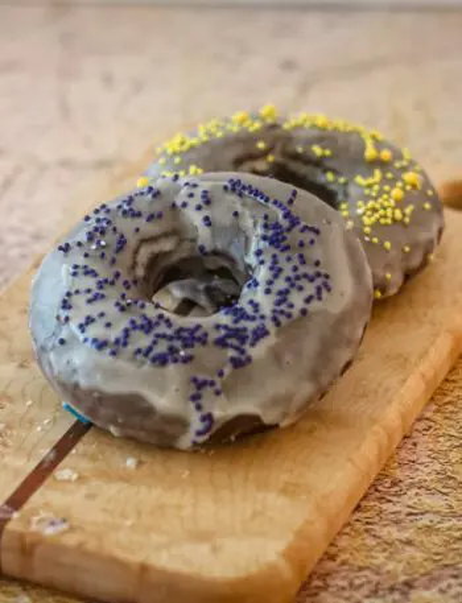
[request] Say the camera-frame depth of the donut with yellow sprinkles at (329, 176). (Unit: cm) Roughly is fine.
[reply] 47 cm
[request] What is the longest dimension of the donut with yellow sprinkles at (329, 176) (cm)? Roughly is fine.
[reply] 8 cm
